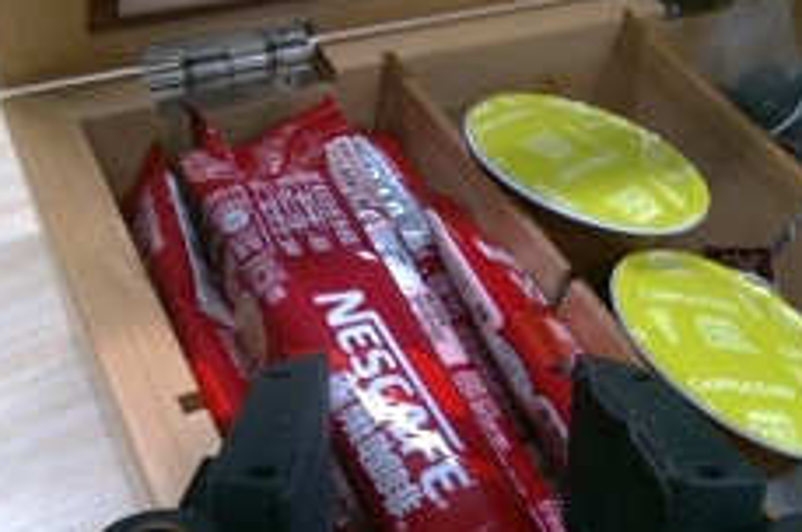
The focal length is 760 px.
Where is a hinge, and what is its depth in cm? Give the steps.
Pixel: (225, 68)
Edges: (150, 80), (312, 54)
Size in the image = √((312 − 150)² + (80 − 54)²) = 164 px
Actual size ≈ 3.5 cm
Distance from the camera = focal length × actual size ÷ size in the image = 760 × 3.5 ÷ 164 = 16.2 cm
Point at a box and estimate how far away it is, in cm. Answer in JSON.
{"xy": [446, 36], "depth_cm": 17.3}
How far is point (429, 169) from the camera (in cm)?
16.2
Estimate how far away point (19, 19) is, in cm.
12.5
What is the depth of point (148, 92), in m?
0.150
